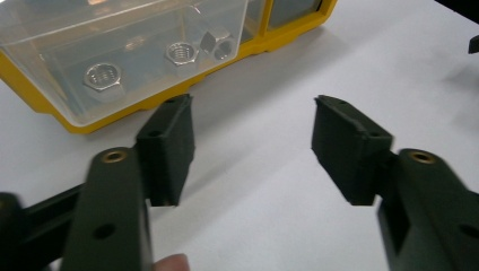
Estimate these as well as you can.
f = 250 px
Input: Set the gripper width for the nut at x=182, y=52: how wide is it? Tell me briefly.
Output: About 0.020 m, judging by the image.
